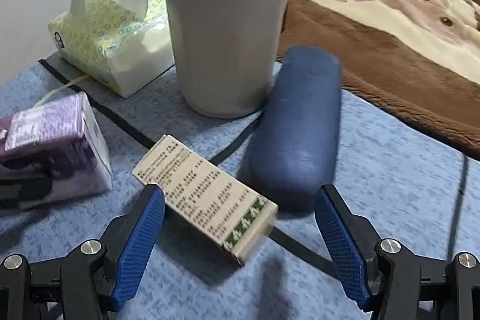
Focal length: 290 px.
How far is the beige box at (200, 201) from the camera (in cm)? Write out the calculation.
Physical size ≈ 3.1 cm
Edge pixels: (185, 222), (223, 171)
Size in the image = sqrt((223 - 185)^2 + (222 - 171)^2) = 64 px
Distance from the camera = focal length * physical size / size in the image = 290 * 3.1 / 64 = 14.0 cm
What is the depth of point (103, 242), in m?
0.08
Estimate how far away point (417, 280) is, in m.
0.06
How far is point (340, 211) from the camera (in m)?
0.09
